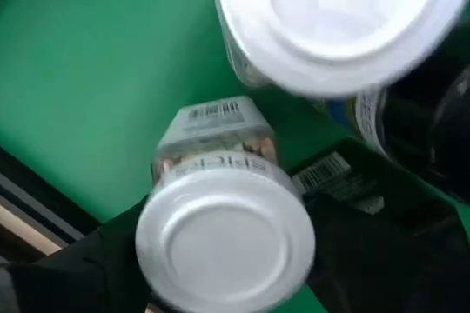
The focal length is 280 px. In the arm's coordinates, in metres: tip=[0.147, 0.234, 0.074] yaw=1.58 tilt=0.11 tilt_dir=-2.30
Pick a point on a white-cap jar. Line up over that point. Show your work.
White-cap jar: pixel (225, 230)
Where the gripper would land: (236, 208)
Offset right in the picture ~ -0.003 m
Offset up in the picture ~ 0.011 m, ignoring height (the point only appears below the landing spot because of the viewpoint)
Picture right, in the arm's axes = (cos(yaw), sin(yaw)) = (cos(1.58), sin(1.58)) = (-0.009, 1.000)
Picture up, in the arm's axes = (-sin(yaw), cos(yaw)) = (-1.000, -0.009)
Move = offset right * picture right + offset up * picture up = -0.003 * (-0.009, 1.000) + 0.011 * (-1.000, -0.009) = (-0.011, -0.003) m
New position = tip + move = (0.147, 0.234) + (-0.011, -0.003) = (0.136, 0.231) m
Length of the move = sqrt((-0.011)**2 + (-0.003)**2) = 0.011 m
Lined up already (within 0.02 m)? 0.011 < 0.02, so yes
